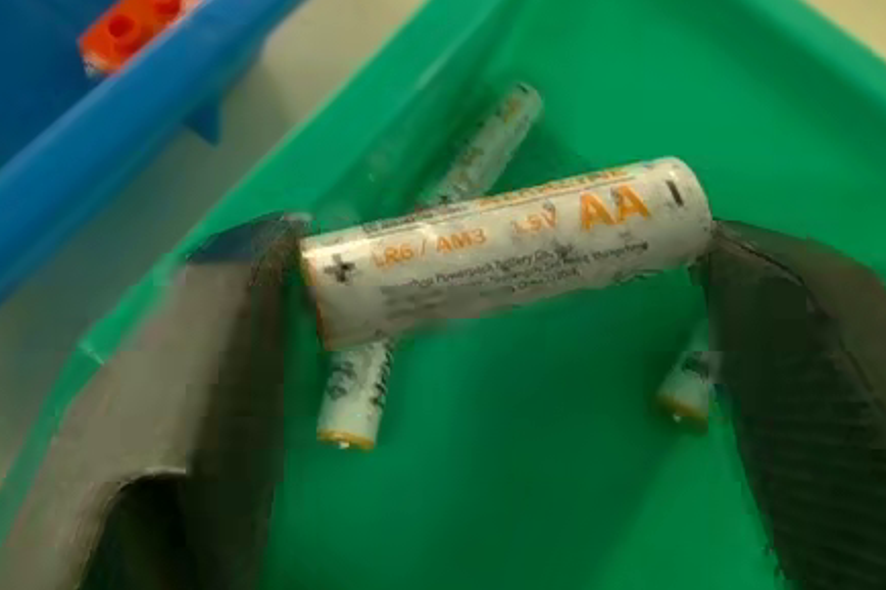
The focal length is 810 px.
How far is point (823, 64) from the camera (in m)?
0.158
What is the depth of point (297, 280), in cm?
9.6
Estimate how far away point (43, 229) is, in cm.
13.4
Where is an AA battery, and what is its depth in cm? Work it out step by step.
Pixel: (505, 246)
Opposite edges: (314, 295), (707, 203)
Span in pixels = √((707 − 314)² + (295 − 203)²) = 404 px
Actual span ≈ 4.8 cm
Depth = focal length × actual span / span in pixels = 810 × 4.8 / 404 = 9.6 cm
